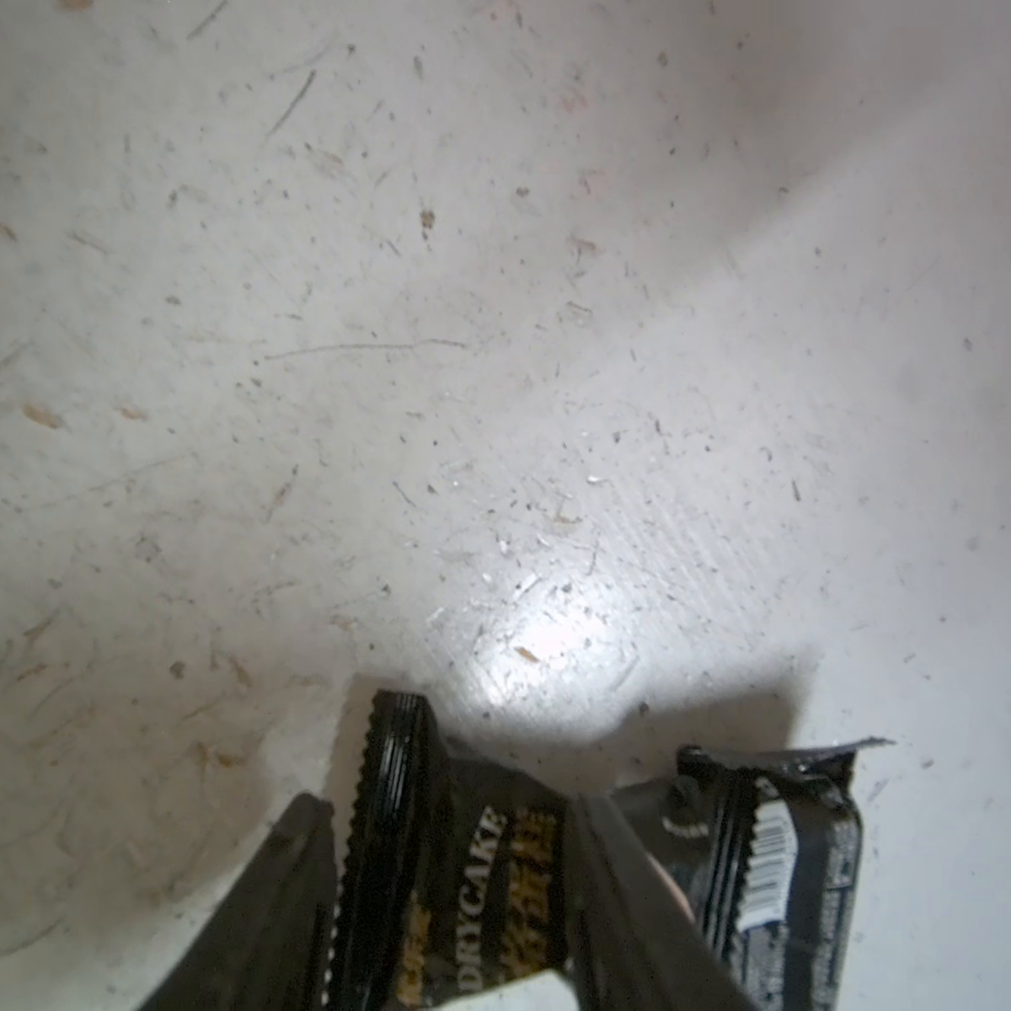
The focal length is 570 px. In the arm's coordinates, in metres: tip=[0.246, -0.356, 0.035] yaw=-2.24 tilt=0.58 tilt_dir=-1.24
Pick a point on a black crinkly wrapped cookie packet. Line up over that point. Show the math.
Black crinkly wrapped cookie packet: at (461, 875)
Spot straight below the gripper: (441, 802)
Error right in the picture ≈ 0.002 m
Error up in the picture ≈ -0.011 m
Picture right, in the arm's axes = (cos(yaw), sin(yaw)) = (cos(-2.24), sin(-2.24)) = (-0.620, -0.784)
Picture up, in the arm's axes = (-sin(yaw), cos(yaw)) = (0.784, -0.620)
Move = error right · picture right + error up · picture up = 0.002 · (-0.620, -0.784) + (-0.011) · (0.784, -0.620) = (-0.010, 0.005) m
New position = tip + move = (0.246, -0.356) + (-0.010, 0.005) = (0.236, -0.351) m
Length of the move = √((-0.010)² + 0.005²) = 0.011 m
Already lined up (within 0.02 m)? 0.011 < 0.02, so yes
